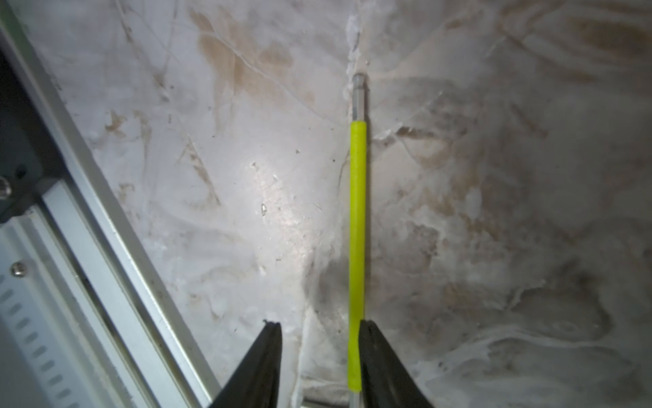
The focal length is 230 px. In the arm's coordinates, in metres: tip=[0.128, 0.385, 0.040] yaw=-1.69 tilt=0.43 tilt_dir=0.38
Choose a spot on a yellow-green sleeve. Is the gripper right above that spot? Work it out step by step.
Yellow-green sleeve: pixel (356, 229)
Where the gripper would land: (332, 304)
Error right in the picture ~ 0.013 m
Error up in the picture ~ 0.038 m
Picture right, in the arm's axes = (cos(yaw), sin(yaw)) = (cos(-1.69), sin(-1.69)) = (-0.119, -0.993)
Picture up, in the arm's axes = (-sin(yaw), cos(yaw)) = (0.993, -0.119)
Move = error right * picture right + error up * picture up = 0.013 * (-0.119, -0.993) + 0.038 * (0.993, -0.119) = (0.036, -0.017) m
New position = tip + move = (0.128, 0.385) + (0.036, -0.017) = (0.164, 0.368) m
Length of the move = sqrt(0.036**2 + (-0.017)**2) = 0.040 m
Lined up (within 0.02 m)? 0.040 >= 0.02, so no
